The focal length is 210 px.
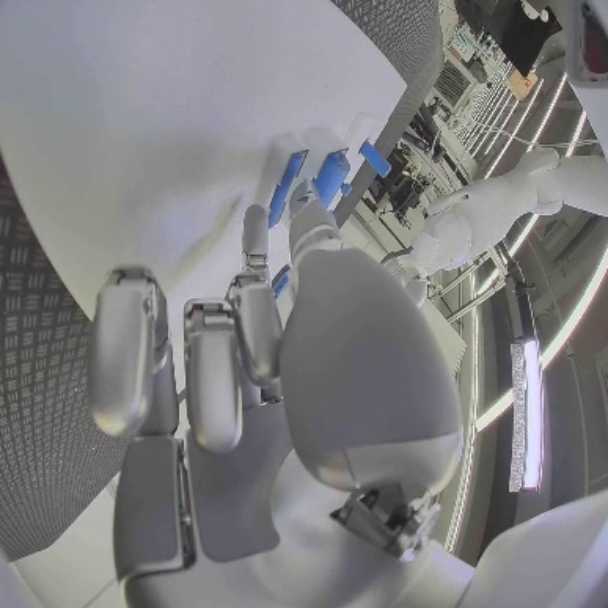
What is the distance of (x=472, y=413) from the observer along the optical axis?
1.578 m

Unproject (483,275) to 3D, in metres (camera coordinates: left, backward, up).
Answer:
(-2.064, -1.929, 0.201)

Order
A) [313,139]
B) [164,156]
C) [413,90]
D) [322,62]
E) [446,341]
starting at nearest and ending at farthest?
[164,156]
[322,62]
[313,139]
[413,90]
[446,341]

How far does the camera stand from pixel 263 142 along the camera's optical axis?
9.3cm

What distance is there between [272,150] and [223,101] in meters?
0.045

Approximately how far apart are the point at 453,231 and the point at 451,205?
4.8cm

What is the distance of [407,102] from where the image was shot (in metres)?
0.294

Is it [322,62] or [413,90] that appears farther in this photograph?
[413,90]

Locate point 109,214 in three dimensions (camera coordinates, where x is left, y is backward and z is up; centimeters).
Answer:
(6.6, -5.0, 2.2)

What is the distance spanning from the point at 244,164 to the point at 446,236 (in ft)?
1.198

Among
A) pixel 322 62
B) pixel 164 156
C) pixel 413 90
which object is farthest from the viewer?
pixel 413 90

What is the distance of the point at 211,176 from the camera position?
0.081m

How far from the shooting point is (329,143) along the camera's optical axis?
0.420ft

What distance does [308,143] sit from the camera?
113 millimetres

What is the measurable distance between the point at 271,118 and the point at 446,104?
2.677 m

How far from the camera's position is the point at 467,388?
1730mm

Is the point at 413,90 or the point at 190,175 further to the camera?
the point at 413,90

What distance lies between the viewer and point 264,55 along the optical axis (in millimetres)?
56

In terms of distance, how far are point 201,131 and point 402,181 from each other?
178.0 centimetres

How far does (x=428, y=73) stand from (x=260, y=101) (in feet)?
1.393

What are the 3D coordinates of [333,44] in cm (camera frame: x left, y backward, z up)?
(-1.7, -7.5, 10.6)

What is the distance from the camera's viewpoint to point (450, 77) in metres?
1.361
